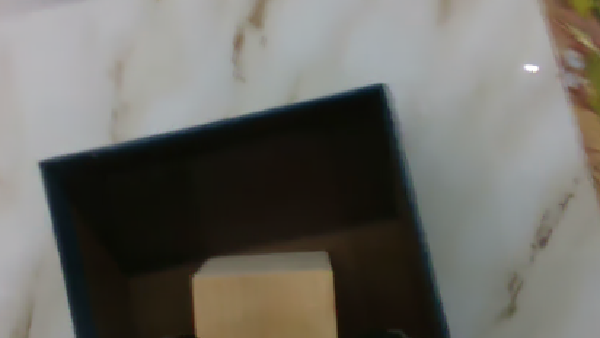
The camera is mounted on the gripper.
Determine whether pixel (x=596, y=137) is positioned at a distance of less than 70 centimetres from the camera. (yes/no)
Yes.
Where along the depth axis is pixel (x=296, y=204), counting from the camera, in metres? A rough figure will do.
Around 0.33 metres.
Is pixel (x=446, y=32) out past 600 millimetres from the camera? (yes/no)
No.
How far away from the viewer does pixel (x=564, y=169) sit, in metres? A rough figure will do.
Around 0.33 metres.
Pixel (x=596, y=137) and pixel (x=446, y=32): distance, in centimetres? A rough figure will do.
Around 9 centimetres.
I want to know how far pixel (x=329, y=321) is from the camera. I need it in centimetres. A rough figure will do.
Around 27 centimetres.
